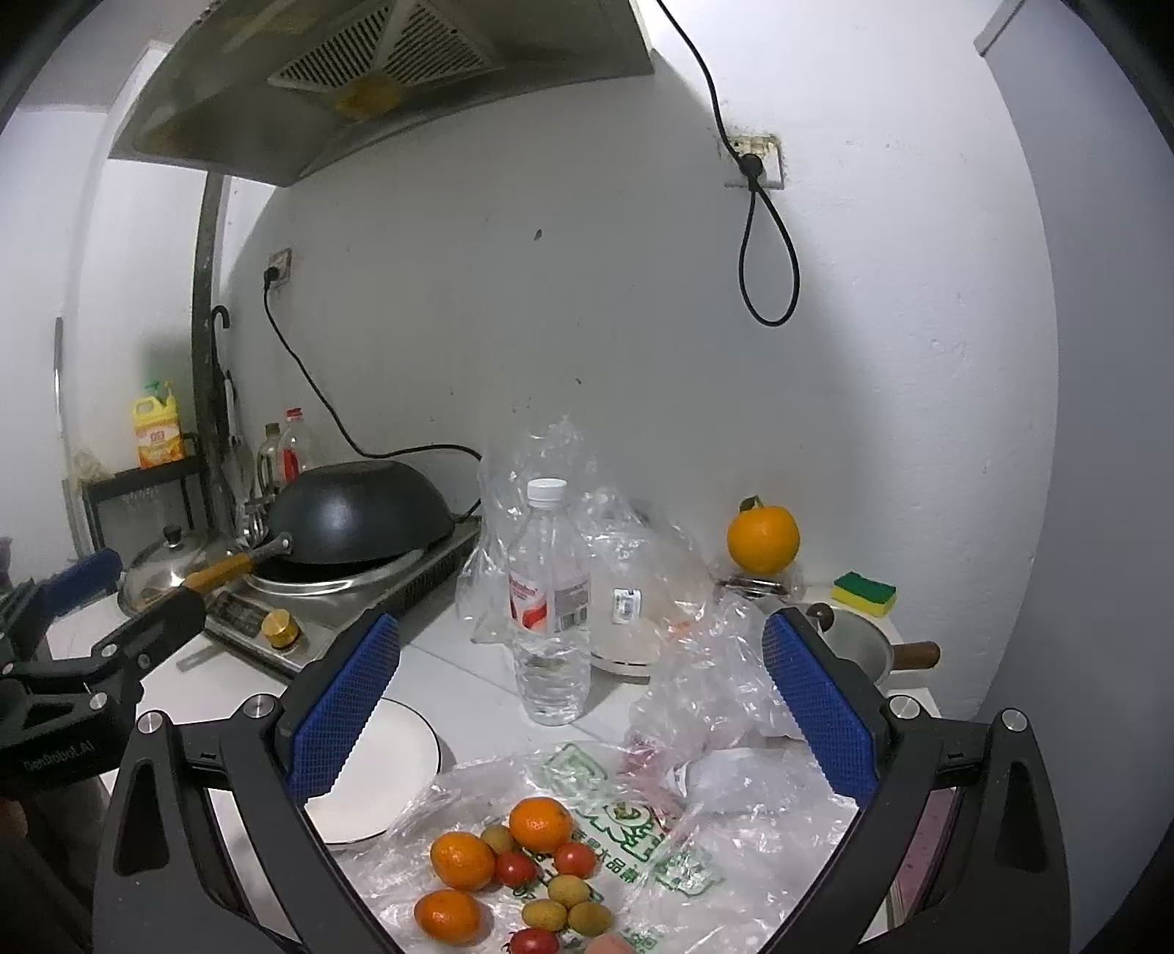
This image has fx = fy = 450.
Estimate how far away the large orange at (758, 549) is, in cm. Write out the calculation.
True span ≈ 9.4 cm
Edges: (748, 575), (777, 505)
Apparent span = √((777 - 748)² + (575 - 505)²) = 76 px
Depth = focal length × true span / apparent span = 450 × 9.4 / 76 = 55.7 cm
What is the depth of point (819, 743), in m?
0.07
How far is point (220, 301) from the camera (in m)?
0.90
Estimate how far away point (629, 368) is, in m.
0.64
